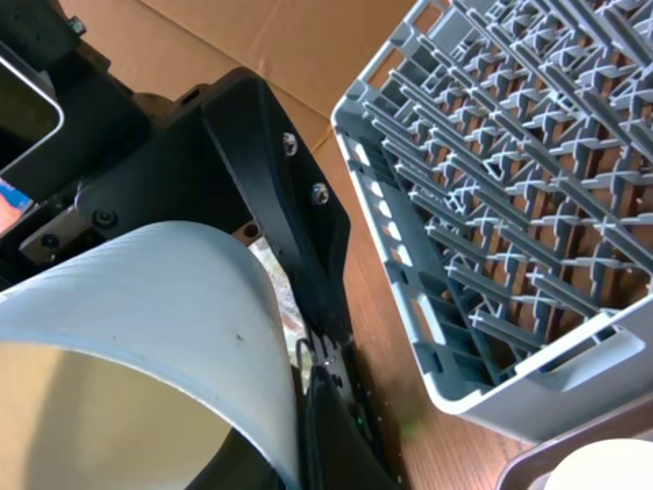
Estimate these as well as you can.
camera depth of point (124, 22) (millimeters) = 707
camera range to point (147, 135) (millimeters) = 139
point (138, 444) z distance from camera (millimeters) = 113
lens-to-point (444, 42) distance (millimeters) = 598
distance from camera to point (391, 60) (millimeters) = 624
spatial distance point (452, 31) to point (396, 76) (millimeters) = 90
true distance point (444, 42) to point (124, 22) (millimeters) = 516
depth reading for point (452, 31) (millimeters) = 591
